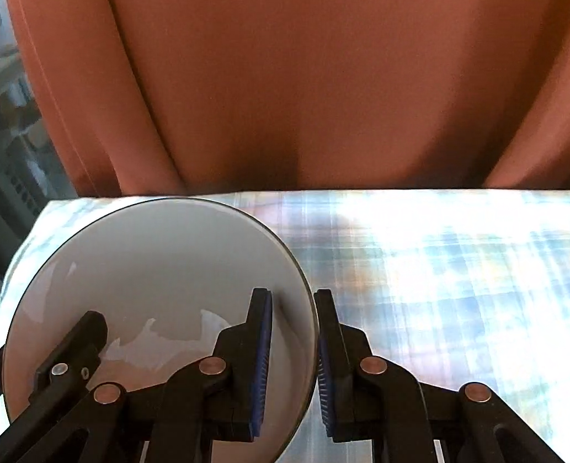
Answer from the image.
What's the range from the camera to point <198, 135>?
Somewhere near 37.0 centimeters.
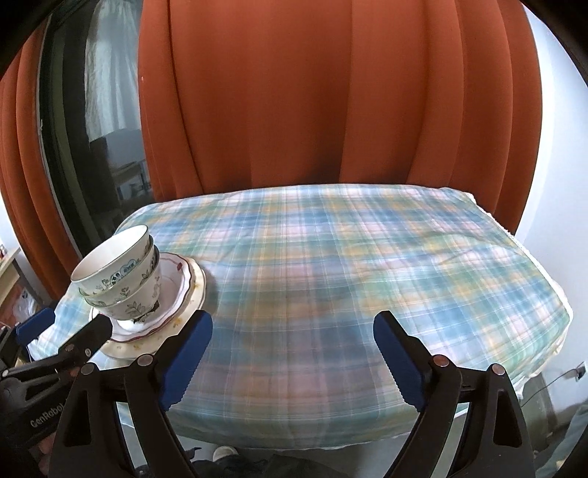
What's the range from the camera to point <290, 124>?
Somewhere near 55.4 centimeters.
